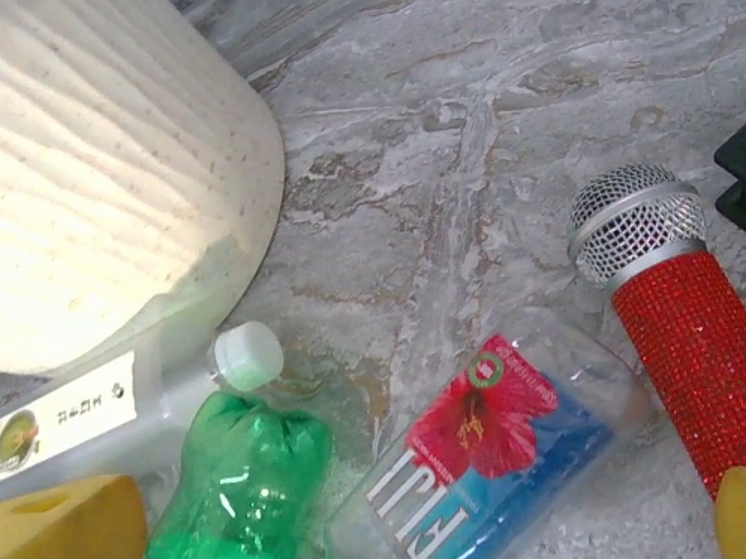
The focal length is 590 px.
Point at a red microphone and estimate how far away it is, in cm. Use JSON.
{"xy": [707, 355], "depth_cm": 18.4}
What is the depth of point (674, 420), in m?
0.194
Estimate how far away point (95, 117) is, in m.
0.235
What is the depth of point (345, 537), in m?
0.202
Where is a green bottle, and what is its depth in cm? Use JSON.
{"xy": [228, 517], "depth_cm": 22.7}
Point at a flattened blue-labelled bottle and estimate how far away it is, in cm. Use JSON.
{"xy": [468, 474], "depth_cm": 19.2}
